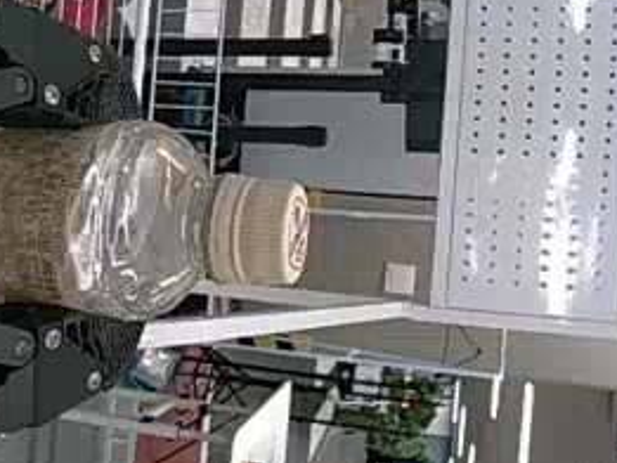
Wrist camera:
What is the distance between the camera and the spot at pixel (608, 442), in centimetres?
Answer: Around 283.3 centimetres.
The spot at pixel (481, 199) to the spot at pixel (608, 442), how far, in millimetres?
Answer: Around 3029 millimetres, point to point.
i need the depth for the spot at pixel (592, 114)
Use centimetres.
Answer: About 47.9 centimetres.
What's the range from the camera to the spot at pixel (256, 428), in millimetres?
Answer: The camera is 1516 millimetres from the spot at pixel (256, 428).
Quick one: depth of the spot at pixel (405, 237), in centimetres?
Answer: Around 214.7 centimetres.
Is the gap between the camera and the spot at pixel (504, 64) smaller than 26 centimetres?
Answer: No
